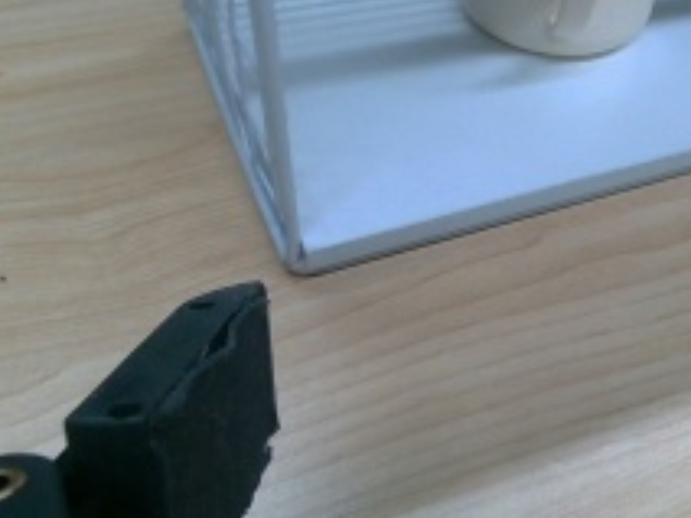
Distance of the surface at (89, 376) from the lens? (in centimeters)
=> 21.4
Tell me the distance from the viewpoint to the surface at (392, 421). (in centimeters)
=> 20.0
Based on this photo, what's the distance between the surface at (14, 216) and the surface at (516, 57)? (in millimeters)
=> 196
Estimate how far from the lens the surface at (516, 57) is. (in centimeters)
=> 28.8
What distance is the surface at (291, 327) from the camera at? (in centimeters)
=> 22.2
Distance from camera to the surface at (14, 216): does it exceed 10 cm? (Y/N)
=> Y.
